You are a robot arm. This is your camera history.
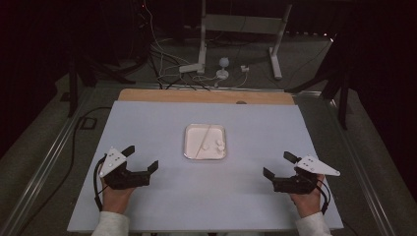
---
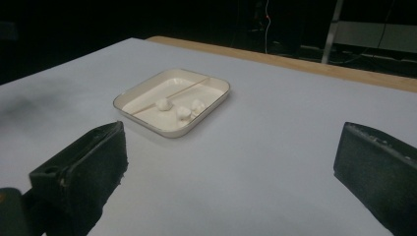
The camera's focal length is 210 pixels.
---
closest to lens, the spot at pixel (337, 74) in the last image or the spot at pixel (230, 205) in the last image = The spot at pixel (230, 205) in the last image
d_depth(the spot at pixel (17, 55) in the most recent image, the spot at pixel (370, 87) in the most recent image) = 0.41 m
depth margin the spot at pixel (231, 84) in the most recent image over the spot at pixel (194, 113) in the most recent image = 0.07 m
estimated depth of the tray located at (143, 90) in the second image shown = 0.38 m
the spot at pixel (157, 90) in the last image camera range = 0.39 m
